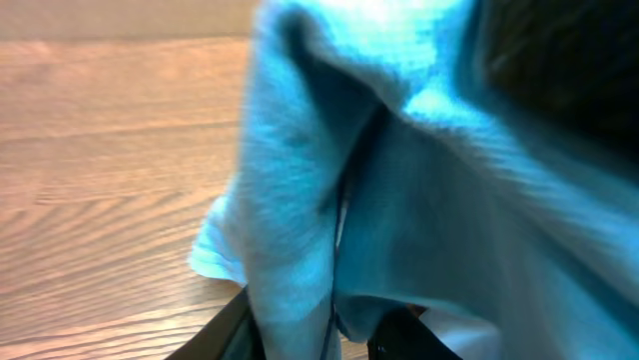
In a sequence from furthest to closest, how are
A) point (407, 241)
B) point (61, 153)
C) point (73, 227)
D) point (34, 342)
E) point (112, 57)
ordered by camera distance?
1. point (112, 57)
2. point (61, 153)
3. point (73, 227)
4. point (34, 342)
5. point (407, 241)

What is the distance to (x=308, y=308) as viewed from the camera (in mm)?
66

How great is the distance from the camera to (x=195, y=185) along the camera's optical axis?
0.356 metres

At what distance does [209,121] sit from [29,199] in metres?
0.196

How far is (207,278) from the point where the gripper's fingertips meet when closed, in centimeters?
24.6

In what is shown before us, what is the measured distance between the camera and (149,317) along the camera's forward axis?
28.5 centimetres

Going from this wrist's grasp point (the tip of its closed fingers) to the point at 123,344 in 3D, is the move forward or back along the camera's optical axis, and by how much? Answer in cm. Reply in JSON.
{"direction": "forward", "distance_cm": 17.7}

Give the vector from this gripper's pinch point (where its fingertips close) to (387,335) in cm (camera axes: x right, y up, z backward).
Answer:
(1.5, 0.1, 2.7)

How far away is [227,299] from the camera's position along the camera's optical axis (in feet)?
0.991

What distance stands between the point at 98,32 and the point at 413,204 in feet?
1.742

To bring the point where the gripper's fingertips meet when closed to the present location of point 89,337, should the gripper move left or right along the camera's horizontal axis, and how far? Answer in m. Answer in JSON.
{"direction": "left", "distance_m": 0.194}

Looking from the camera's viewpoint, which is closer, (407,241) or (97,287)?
(407,241)

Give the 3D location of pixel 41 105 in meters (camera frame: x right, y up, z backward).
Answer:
(-0.328, 0.088, -0.377)

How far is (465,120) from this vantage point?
0.139ft

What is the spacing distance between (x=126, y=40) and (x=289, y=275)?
0.517 m

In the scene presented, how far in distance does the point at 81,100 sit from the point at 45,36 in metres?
0.122

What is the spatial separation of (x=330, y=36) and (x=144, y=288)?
1.065ft

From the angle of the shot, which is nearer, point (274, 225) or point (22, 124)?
point (274, 225)

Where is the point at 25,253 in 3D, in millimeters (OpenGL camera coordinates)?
(-272, -67, -296)

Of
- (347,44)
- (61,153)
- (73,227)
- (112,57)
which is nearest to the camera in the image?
(347,44)

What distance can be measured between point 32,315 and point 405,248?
0.348 meters

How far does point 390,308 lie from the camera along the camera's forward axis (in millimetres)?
74

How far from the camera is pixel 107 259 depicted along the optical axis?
0.996 ft

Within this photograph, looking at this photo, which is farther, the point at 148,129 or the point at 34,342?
the point at 148,129

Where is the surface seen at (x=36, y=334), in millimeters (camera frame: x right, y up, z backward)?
(-236, -127, -267)

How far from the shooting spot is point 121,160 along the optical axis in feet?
1.171

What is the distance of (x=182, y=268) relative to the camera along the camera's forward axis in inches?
12.21
